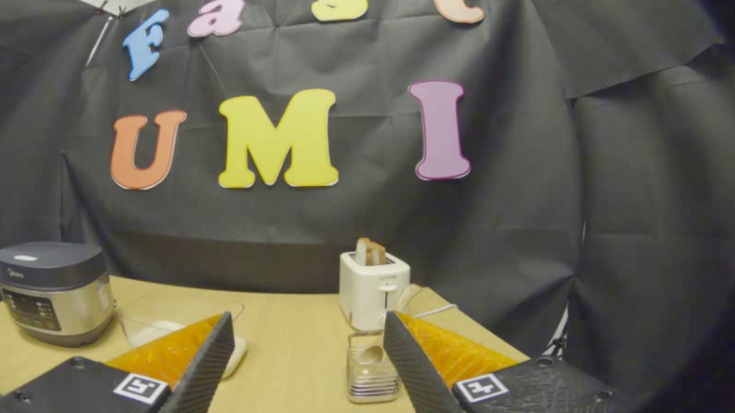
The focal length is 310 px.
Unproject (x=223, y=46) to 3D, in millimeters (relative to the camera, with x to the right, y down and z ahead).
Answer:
(-459, -635, 830)

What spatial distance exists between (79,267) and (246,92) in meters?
0.73

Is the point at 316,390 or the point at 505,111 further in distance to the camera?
the point at 505,111

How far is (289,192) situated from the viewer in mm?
822

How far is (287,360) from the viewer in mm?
456

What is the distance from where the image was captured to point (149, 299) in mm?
650

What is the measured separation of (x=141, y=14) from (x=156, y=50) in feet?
1.18

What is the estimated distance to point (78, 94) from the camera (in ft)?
2.55

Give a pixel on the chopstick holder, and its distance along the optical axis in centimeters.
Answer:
(371, 368), 36.7 centimeters

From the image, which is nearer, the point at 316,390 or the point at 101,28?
the point at 316,390

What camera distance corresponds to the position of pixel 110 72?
821 millimetres

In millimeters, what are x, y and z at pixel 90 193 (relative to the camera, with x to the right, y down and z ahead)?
(-1006, -59, 782)

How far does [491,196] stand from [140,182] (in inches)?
43.34

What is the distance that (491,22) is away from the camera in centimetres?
77.0

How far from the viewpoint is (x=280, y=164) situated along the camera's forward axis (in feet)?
2.69

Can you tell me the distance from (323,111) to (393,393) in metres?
0.77

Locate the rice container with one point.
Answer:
(174, 321)

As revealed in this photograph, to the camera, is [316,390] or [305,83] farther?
[305,83]

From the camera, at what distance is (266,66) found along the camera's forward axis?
2.712 ft

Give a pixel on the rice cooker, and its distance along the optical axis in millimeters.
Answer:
(55, 292), 280 millimeters
